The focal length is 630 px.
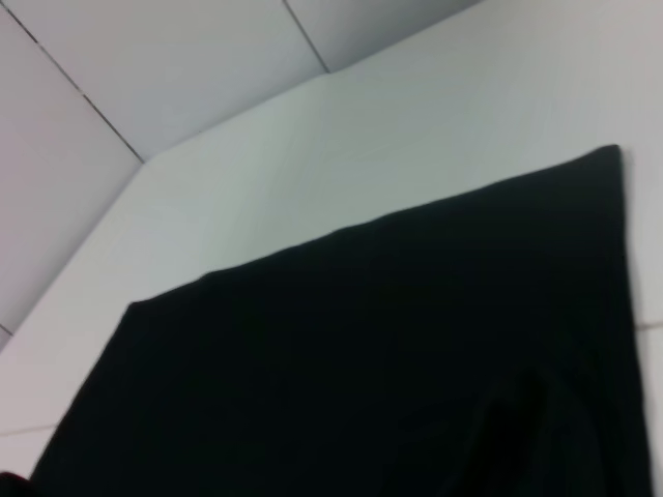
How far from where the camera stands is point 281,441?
0.411 m

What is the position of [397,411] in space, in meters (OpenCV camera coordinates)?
(0.036, 0.096, 0.374)

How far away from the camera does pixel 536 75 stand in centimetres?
58.3

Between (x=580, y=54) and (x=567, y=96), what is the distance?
67 millimetres

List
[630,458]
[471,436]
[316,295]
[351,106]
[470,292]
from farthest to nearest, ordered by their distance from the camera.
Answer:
[351,106]
[316,295]
[470,292]
[471,436]
[630,458]

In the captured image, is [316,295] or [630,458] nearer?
[630,458]

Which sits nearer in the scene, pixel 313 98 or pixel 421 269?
pixel 421 269

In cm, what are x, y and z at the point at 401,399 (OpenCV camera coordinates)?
(3.8, 8.9, 37.8)

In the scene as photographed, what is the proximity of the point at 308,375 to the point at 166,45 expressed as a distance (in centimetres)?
66.9

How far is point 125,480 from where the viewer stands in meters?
0.471

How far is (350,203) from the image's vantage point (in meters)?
0.596

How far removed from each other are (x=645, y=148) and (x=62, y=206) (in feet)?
2.727

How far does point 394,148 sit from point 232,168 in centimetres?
29.7

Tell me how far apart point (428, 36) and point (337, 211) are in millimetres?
340

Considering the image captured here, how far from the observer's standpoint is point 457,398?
0.356 metres

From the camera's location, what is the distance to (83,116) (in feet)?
3.326

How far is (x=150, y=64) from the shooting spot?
37.76 inches

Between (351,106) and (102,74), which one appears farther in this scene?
(102,74)

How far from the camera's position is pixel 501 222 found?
448 mm

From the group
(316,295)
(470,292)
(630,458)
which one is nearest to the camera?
(630,458)

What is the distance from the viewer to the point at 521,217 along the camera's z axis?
44.0 cm

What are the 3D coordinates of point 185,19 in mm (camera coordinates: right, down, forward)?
(-215, -329, 899)

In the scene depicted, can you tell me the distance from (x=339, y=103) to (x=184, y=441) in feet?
1.608
